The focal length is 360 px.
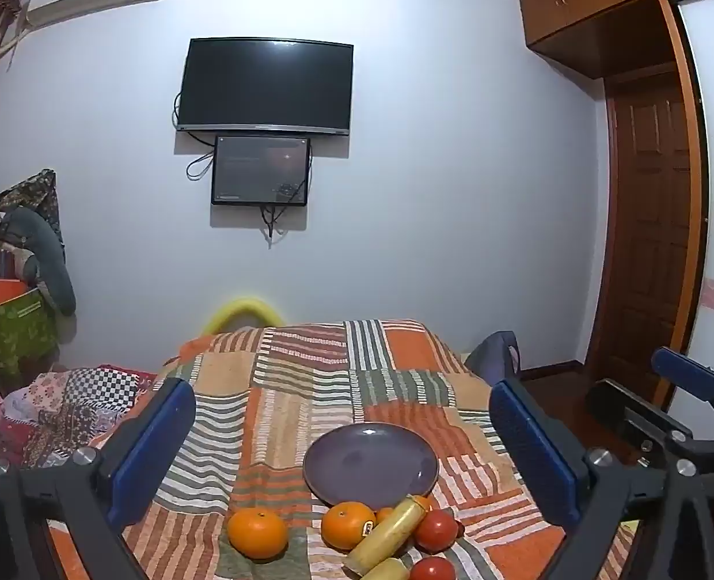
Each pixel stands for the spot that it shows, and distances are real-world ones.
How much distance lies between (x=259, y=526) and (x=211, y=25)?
177.7cm

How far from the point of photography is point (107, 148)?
1188mm

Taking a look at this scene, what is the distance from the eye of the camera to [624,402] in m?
0.106

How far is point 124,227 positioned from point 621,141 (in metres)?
2.803

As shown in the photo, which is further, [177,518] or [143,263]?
[143,263]

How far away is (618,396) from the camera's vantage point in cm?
11.0

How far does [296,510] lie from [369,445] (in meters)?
0.173

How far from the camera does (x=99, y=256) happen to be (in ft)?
4.205

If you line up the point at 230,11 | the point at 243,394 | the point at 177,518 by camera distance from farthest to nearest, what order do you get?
1. the point at 230,11
2. the point at 243,394
3. the point at 177,518

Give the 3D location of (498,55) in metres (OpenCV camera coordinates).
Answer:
(0.792, -1.276, 1.516)

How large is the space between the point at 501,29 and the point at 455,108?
2.217ft

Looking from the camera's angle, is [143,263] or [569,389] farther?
[569,389]

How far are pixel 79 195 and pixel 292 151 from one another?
3.322 feet

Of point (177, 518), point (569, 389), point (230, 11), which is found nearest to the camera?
point (177, 518)

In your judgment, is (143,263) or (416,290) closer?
(143,263)

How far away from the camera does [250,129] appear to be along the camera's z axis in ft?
4.217

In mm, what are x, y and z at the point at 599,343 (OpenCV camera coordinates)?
(1612, 365, 1930)

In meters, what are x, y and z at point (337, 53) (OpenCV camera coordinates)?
(-0.074, -1.018, 1.280)

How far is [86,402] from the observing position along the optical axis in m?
0.717

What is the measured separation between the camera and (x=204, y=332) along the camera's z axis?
4.825 ft

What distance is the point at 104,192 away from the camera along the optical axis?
48.33 inches

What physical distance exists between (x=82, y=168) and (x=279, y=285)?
1.095m

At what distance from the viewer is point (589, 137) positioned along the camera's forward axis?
1.780m
